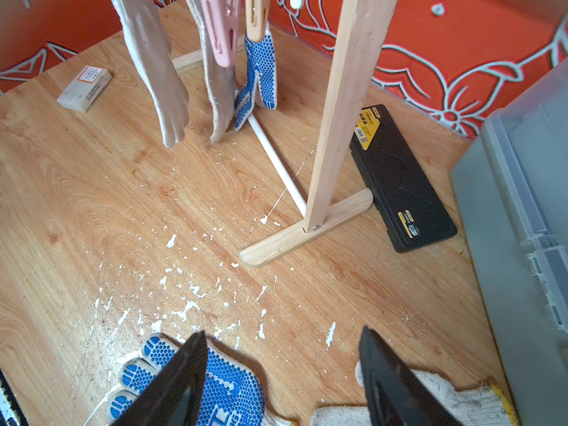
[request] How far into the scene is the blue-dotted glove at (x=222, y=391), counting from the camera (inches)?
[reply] 11.0
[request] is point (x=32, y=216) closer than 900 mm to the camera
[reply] yes
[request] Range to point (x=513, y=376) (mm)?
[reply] 281
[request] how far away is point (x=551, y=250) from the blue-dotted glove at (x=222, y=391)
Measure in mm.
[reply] 374
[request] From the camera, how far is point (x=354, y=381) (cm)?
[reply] 29.2
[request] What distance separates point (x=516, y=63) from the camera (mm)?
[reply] 357
